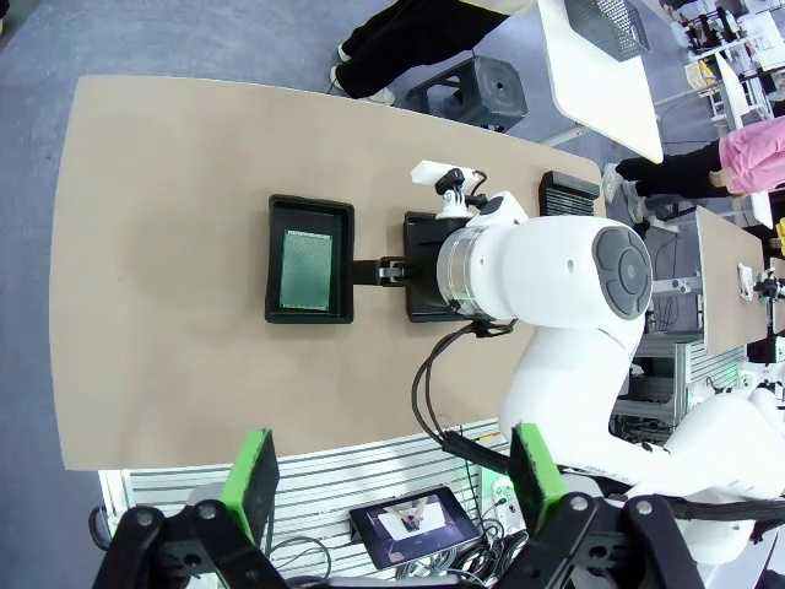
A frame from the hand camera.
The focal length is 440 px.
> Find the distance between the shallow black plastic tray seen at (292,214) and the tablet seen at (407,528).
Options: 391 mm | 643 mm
643 mm
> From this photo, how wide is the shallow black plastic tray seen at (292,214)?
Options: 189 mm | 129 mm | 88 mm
129 mm
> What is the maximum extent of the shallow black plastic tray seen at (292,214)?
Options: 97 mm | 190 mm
190 mm
